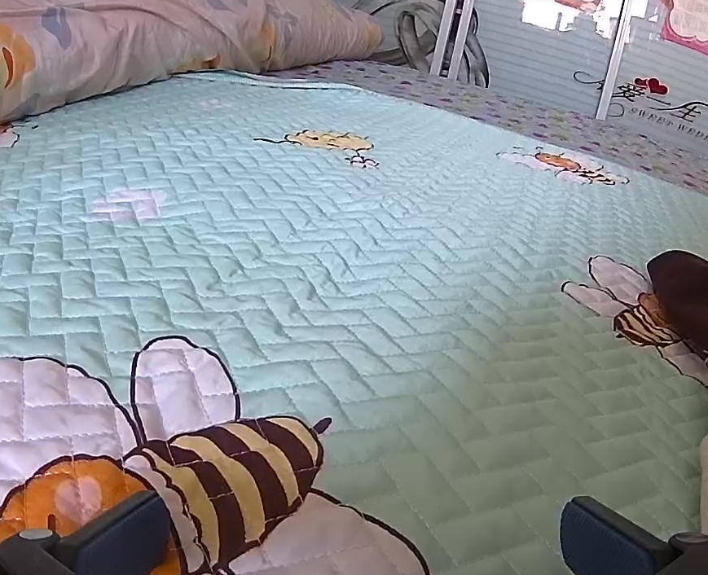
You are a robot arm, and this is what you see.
Query: how far away is the spot at pixel column 235, row 396 from the camera in this shot
Result: 20.1 centimetres
Query: Distance of the spot at pixel column 94, row 32 from the lens?
Result: 61.3 centimetres
Query: Between the spot at pixel column 345, row 161 and the spot at pixel column 382, row 166, how far is it?
Result: 3.3 centimetres
Query: How much distance separates the camera from the spot at pixel column 271, row 404?
Result: 20.0 centimetres
Query: Does the spot at pixel column 382, row 166 lie farther from the camera than the spot at pixel column 406, row 559? Answer yes or no.
Result: yes
